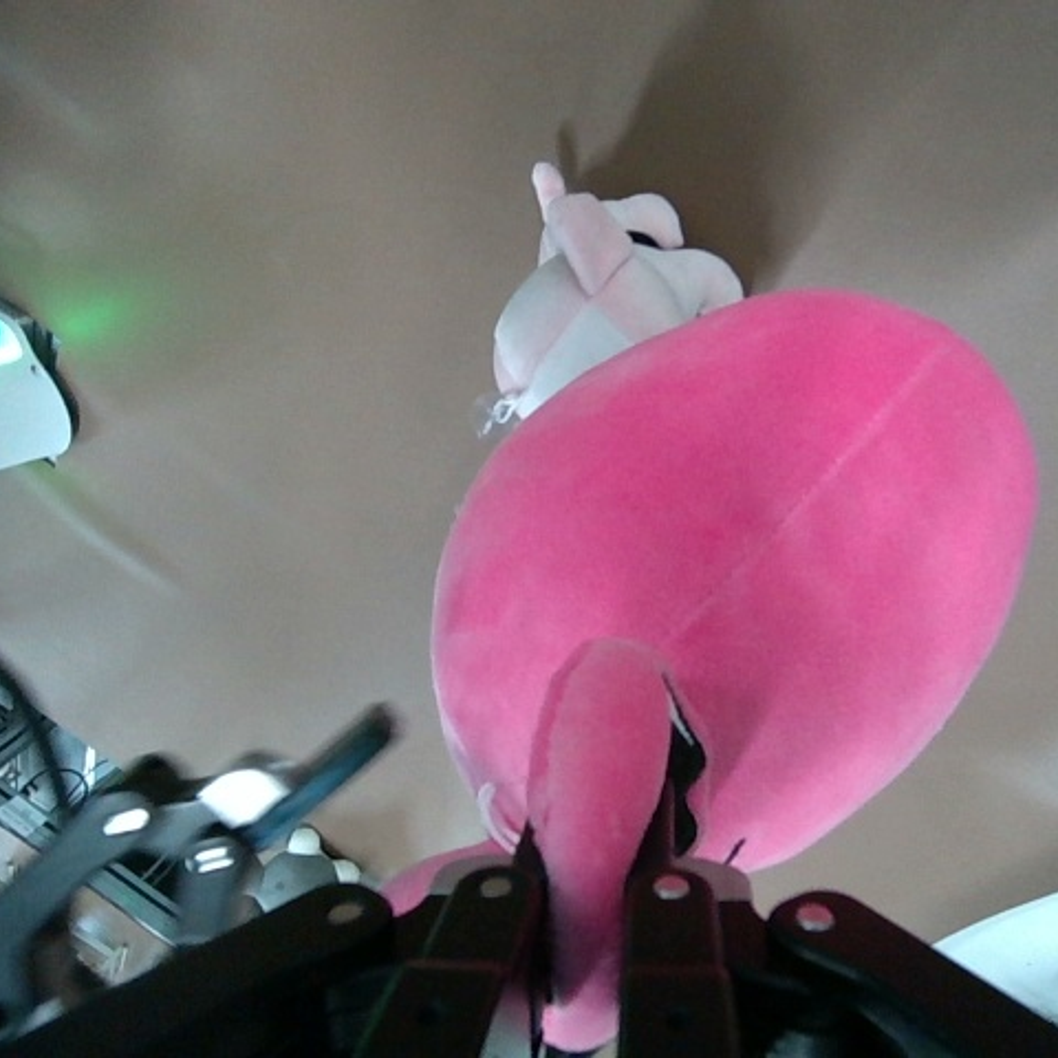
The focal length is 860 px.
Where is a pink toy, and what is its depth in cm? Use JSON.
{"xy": [768, 516], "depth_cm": 17.6}
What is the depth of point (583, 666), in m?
0.138
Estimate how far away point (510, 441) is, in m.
0.213
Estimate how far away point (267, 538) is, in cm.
81.5
